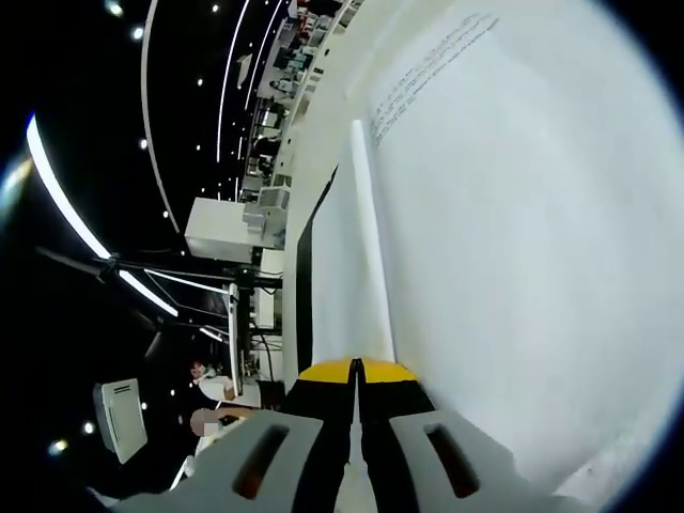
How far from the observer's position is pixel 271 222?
3.56 m

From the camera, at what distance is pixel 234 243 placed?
3777mm

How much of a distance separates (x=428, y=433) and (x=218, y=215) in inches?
186.93

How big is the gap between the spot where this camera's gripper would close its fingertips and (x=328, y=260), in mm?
129

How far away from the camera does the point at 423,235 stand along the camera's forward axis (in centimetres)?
9.4

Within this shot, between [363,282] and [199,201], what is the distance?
5.08 meters

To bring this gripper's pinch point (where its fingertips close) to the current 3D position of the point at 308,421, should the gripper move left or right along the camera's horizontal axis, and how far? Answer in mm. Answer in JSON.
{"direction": "left", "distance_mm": 17}

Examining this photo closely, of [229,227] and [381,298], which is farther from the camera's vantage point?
[229,227]

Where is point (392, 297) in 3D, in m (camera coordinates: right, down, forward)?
(0.021, 0.018, 0.111)

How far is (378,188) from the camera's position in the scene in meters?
0.14

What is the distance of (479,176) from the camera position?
6.8cm

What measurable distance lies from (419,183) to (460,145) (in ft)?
0.09

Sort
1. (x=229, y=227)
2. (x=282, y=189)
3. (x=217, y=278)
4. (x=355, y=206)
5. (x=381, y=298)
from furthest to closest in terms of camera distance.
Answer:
(x=229, y=227) > (x=282, y=189) > (x=217, y=278) > (x=355, y=206) > (x=381, y=298)

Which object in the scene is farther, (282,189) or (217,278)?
(282,189)

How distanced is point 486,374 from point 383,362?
0.05 meters

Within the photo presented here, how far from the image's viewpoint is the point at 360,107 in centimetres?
21.6

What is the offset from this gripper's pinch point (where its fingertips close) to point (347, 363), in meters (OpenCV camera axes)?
(-0.006, -0.012, -0.023)

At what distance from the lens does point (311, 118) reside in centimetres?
59.1

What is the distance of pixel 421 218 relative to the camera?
9.6 cm

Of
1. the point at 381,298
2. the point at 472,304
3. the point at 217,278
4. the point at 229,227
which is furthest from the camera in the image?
the point at 229,227

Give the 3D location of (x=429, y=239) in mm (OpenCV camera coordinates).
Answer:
(33, -9, 91)

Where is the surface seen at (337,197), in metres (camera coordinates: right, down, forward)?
(-0.014, -0.067, 0.229)

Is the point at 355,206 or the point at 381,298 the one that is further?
the point at 355,206

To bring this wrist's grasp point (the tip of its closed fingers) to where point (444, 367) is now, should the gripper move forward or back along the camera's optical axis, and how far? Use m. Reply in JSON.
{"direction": "back", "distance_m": 0.053}

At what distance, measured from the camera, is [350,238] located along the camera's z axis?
0.18 metres

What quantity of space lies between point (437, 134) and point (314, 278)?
0.752ft

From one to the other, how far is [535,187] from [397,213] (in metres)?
0.07
